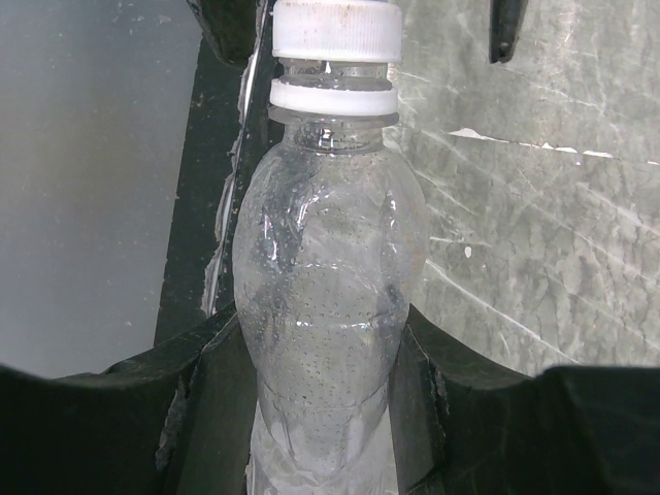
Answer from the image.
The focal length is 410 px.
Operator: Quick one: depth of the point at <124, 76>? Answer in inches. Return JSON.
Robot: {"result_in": 14.6}
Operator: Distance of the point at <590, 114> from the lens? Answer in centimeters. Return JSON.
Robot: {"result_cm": 27.9}
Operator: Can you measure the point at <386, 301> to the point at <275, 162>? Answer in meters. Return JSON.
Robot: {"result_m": 0.042}
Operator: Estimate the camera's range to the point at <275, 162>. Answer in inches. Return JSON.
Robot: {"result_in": 3.8}
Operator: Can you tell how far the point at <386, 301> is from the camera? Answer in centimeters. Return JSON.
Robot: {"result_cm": 9.6}
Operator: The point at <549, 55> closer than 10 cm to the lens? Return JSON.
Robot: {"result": false}
